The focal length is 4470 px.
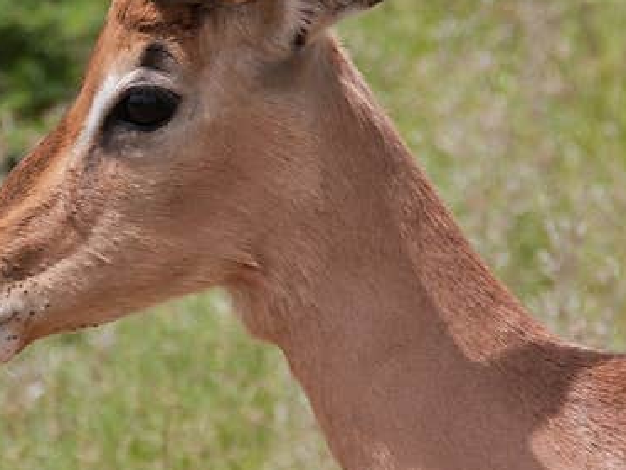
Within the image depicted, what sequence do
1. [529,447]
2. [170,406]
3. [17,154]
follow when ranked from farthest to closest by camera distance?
[17,154] → [170,406] → [529,447]

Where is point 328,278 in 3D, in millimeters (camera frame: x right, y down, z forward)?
(22, 60, 6179)

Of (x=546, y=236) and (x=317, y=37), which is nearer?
(x=317, y=37)

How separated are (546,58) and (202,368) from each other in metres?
3.01

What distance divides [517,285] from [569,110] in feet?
7.88

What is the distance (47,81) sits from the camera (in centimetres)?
1371

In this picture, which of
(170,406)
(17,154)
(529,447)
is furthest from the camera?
(17,154)

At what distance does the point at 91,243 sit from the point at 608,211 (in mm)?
4801

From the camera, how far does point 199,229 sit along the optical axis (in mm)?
6214

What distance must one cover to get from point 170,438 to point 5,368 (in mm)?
394

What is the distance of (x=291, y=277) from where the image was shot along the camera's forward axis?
620cm

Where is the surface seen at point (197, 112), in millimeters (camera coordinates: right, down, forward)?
(-160, -170, 6200)

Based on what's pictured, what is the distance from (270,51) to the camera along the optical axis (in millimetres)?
6202

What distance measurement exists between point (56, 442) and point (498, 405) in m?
3.51

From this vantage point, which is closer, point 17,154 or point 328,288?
point 328,288

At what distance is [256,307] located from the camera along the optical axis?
631cm

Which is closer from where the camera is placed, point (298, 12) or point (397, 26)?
point (298, 12)

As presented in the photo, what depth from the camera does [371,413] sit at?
6102 mm

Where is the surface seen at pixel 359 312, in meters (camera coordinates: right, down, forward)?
(0.06, 0.11, 6.17)

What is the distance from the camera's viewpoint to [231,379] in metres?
10.3

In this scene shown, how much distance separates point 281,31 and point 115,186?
32cm

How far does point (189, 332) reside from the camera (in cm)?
1061

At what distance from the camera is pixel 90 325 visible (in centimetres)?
633
